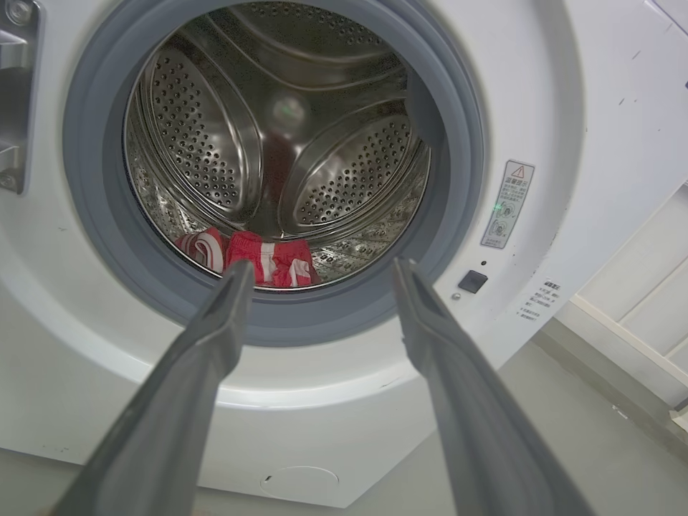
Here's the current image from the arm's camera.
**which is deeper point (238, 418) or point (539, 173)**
point (238, 418)

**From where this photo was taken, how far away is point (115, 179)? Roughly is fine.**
31 centimeters

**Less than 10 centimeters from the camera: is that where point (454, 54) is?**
no

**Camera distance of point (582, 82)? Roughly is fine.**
25 centimeters

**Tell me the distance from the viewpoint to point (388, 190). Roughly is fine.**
71 centimeters

